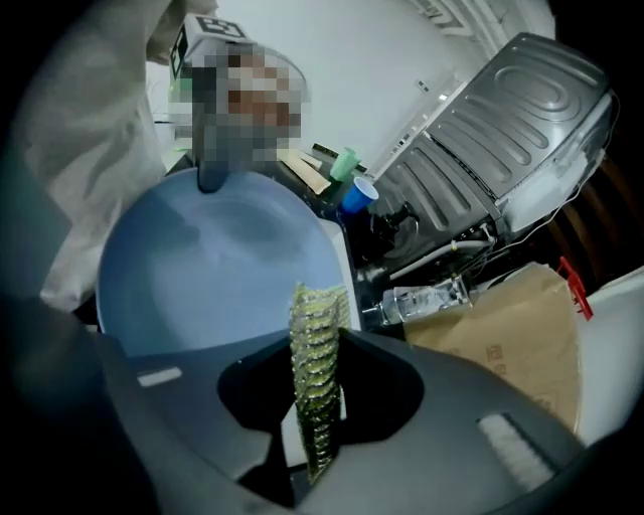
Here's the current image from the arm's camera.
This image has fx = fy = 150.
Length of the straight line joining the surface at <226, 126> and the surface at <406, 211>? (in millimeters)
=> It's about 276 millimeters.
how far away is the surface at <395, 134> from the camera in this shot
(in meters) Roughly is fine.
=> Roughly 1.65 meters from the viewpoint.
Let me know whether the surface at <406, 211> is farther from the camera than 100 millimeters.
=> Yes
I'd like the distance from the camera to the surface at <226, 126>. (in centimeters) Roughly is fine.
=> 8 centimeters, roughly.
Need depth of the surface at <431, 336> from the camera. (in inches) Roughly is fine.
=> The depth is 9 inches.
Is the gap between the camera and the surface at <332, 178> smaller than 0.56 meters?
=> Yes
